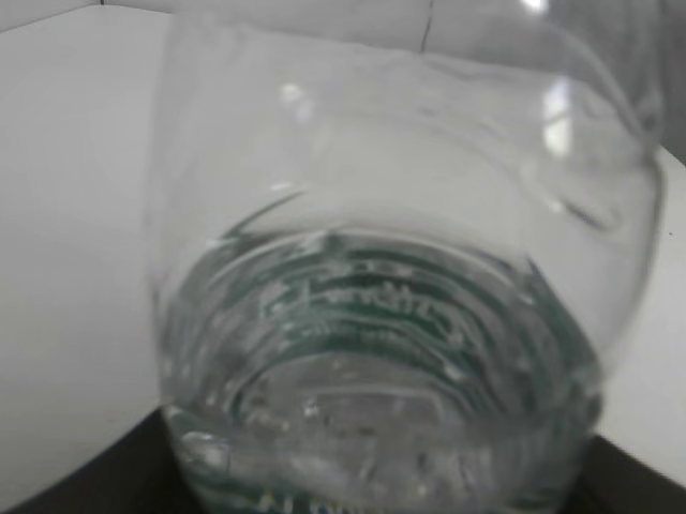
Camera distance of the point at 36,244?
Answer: about 8.9 inches
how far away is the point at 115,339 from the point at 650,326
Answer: about 8.5 inches
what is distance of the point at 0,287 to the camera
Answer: about 7.9 inches
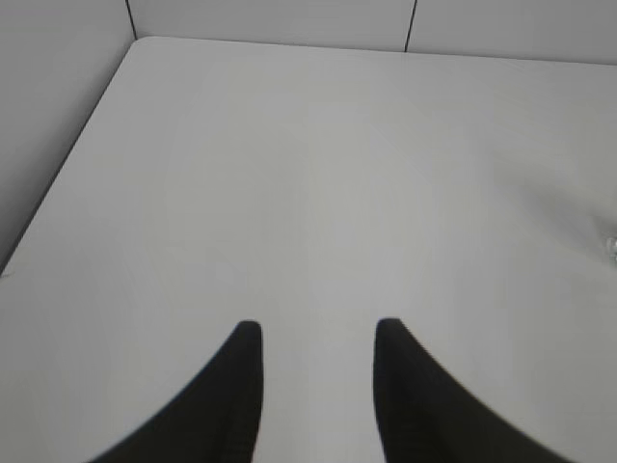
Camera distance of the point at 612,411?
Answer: about 13.7 inches
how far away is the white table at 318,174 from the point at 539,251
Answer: about 9.1 inches
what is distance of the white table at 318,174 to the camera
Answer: about 20.5 inches
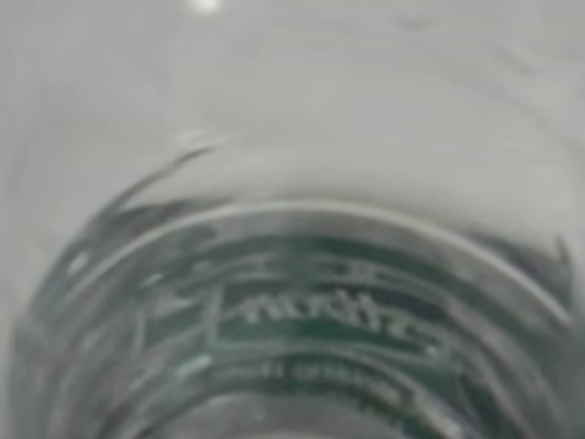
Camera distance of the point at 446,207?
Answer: about 10.5 inches
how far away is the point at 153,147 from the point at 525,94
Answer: about 6.1 inches
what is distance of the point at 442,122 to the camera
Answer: about 12.4 inches
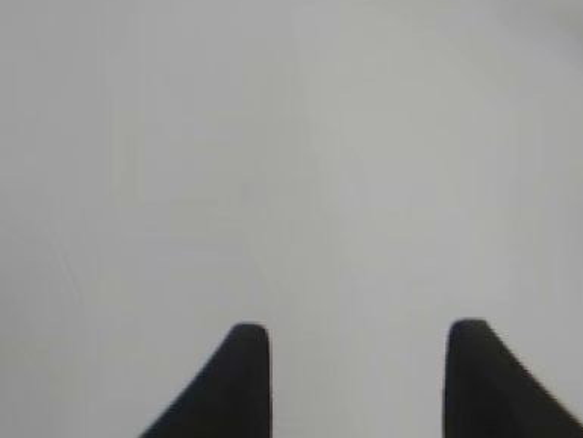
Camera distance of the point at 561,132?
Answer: about 18.2 inches
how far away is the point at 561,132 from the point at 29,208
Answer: about 13.4 inches
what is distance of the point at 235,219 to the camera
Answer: about 17.9 inches
